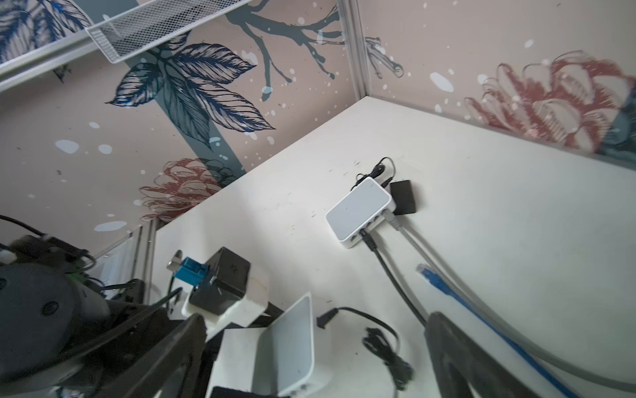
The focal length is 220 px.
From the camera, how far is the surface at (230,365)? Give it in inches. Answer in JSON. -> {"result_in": 11.7}
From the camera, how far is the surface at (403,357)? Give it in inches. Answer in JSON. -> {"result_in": 9.5}
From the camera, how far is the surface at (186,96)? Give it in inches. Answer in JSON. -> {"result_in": 21.3}
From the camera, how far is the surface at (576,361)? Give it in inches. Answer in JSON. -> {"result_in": 7.9}
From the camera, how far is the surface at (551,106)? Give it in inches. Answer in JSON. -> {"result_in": 14.5}
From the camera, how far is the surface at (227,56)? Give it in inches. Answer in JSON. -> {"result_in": 21.5}
